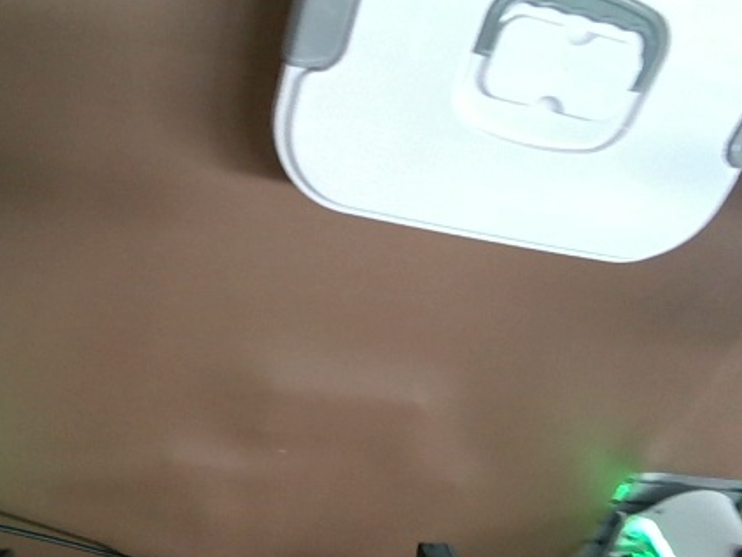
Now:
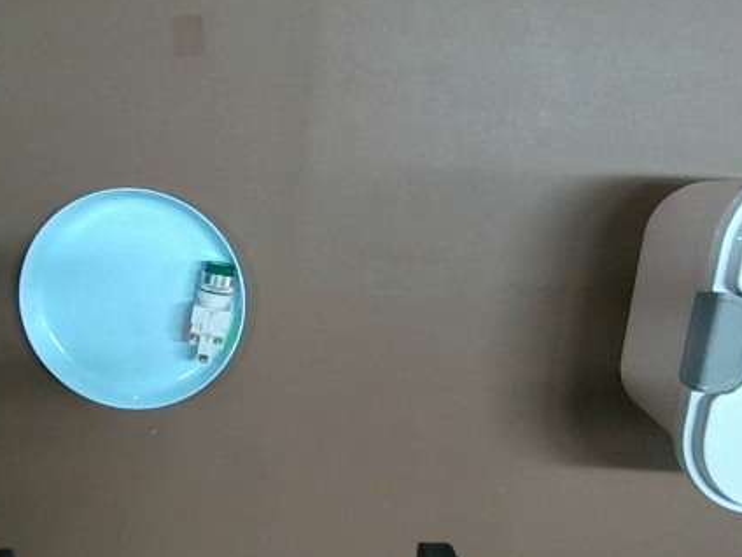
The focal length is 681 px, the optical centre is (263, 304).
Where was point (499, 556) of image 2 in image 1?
[159, 255]
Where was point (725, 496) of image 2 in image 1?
[318, 192]
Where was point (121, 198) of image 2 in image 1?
out of view
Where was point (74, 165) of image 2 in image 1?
out of view
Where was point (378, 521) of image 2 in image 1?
[31, 204]
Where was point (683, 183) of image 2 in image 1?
out of view
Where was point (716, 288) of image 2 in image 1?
out of view
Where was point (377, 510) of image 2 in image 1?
[28, 193]
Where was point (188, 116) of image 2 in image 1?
out of view
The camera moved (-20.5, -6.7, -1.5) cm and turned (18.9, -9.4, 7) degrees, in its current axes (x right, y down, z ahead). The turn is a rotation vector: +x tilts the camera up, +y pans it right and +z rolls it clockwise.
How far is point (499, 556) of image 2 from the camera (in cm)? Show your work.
In image 1: (159, 255)
Lens distortion: small
With the camera's turn undone = (159, 255) rotated by (-18.9, 9.4, -7) degrees = (279, 490)
Shift in x = 279 - 499 = -220 px
Pixels from centre = 279 - 263 = 16 px
Depth = (focal length * move right - pixels from centre * move ahead) / shift = (681 * (-20.5) - 16 * (-1.5)) / (-220) = (-13960.5 - (-24)) / (-220) = -13936.5 / (-220) = 63.3 cm
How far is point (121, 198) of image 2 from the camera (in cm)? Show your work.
In image 1: out of view, so can't triangulate
Depth: about 54.7 cm
